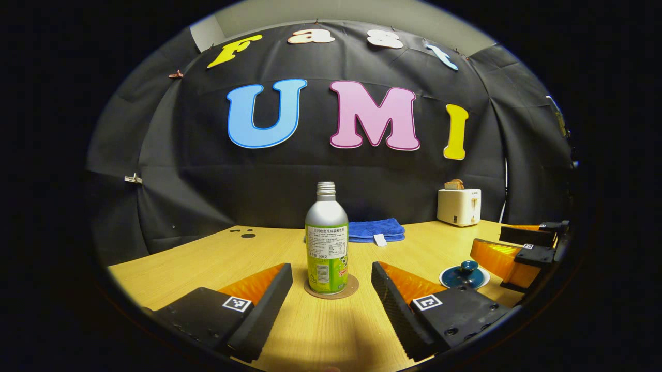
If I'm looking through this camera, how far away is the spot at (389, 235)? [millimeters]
365 millimeters from the camera.

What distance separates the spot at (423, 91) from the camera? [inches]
Around 15 inches.

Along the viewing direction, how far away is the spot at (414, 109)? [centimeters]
Roughly 40 centimeters from the viewpoint.

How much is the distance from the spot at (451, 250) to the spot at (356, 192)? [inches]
About 12 inches, straight-line.

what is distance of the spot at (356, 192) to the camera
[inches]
Depth: 18 inches.

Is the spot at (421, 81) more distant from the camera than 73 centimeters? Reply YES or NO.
NO

